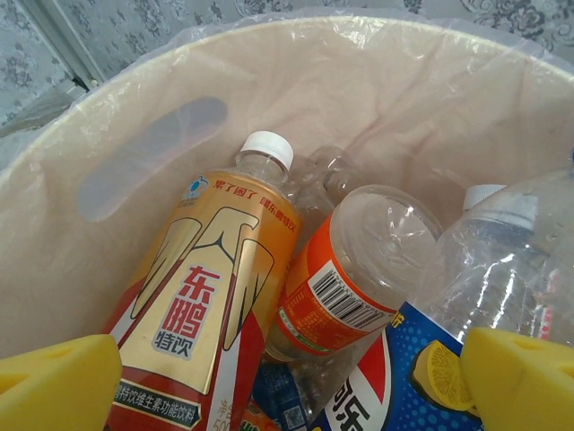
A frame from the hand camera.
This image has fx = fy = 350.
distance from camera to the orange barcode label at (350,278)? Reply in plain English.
Around 0.144 m.

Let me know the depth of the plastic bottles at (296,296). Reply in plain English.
0.163 m.

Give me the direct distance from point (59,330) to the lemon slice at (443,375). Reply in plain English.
I get 0.156 m.

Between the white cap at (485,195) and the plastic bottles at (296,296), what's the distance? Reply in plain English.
About 0.100 m, straight-line.

